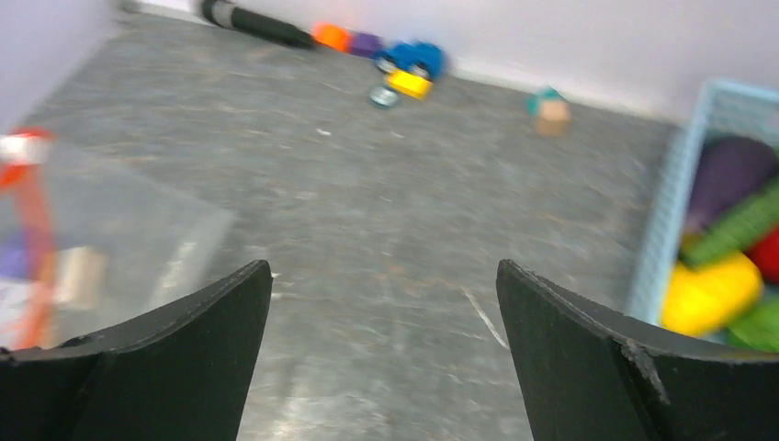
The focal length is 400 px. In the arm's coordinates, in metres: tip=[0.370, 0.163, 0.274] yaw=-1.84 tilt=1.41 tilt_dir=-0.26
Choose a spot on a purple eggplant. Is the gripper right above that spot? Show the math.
Purple eggplant: at (739, 161)
Spot straight below the gripper: (411, 377)
Error right in the picture ≈ 0.316 m
Error up in the picture ≈ 0.173 m
Picture right, in the arm's axes = (cos(yaw), sin(yaw)) = (cos(-1.84), sin(-1.84)) = (-0.266, -0.964)
Picture up, in the arm's axes = (-sin(yaw), cos(yaw)) = (0.964, -0.266)
Move = error right × picture right + error up × picture up = 0.316 × (-0.266, -0.964) + 0.173 × (0.964, -0.266) = (0.083, -0.351) m
Target = tip + move = (0.370, 0.163) + (0.083, -0.351) = (0.453, -0.188) m
Length of the move = √(0.083² + (-0.351)²) = 0.361 m
Lined up (within 0.02 m)? 0.361 ≥ 0.02, so no
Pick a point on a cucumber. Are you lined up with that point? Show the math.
Cucumber: at (748, 222)
Spot straight below the gripper: (411, 377)
Error right in the picture ≈ 0.294 m
Error up in the picture ≈ 0.107 m
Picture right, in the arm's axes = (cos(yaw), sin(yaw)) = (cos(-1.84), sin(-1.84)) = (-0.266, -0.964)
Picture up, in the arm's axes = (-sin(yaw), cos(yaw)) = (0.964, -0.266)
Move = error right × picture right + error up × picture up = 0.294 × (-0.266, -0.964) + 0.107 × (0.964, -0.266) = (0.025, -0.312) m
Target = tip + move = (0.370, 0.163) + (0.025, -0.312) = (0.395, -0.149) m
Length of the move = √(0.025² + (-0.312)²) = 0.313 m
Lined up (within 0.02 m)? 0.313 ≥ 0.02, so no
